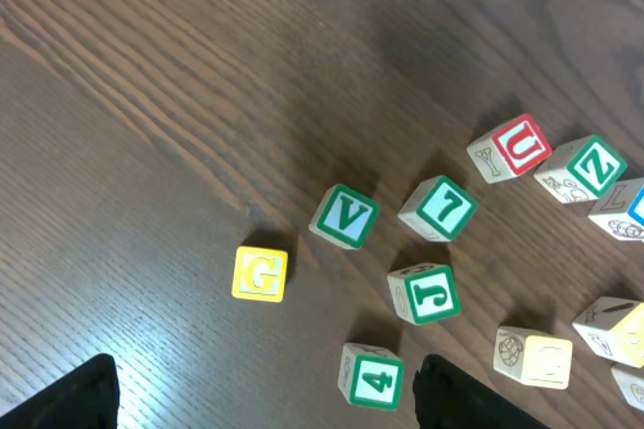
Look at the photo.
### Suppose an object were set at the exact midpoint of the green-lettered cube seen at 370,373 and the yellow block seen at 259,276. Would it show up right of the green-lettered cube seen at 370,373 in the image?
No

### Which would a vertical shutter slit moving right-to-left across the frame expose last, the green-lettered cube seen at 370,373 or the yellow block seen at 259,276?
The yellow block

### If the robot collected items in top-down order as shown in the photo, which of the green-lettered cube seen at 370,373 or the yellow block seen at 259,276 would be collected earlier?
The yellow block

